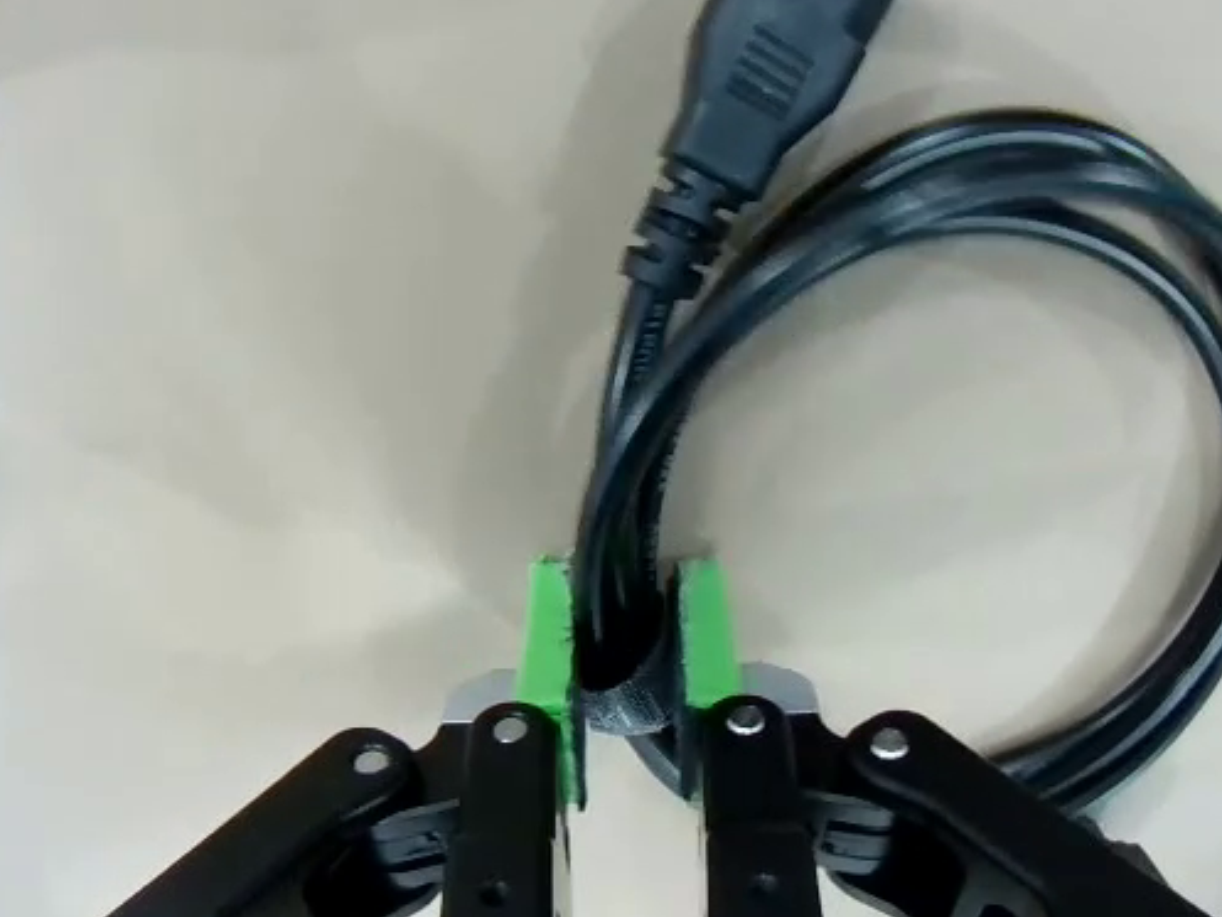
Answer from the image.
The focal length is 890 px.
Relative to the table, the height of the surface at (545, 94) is 0 centimetres.
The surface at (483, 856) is 7 centimetres above the table.
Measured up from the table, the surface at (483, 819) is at 7 centimetres.
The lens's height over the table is 14 centimetres.
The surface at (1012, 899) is 8 centimetres above the table.
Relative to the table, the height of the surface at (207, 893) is 8 centimetres.
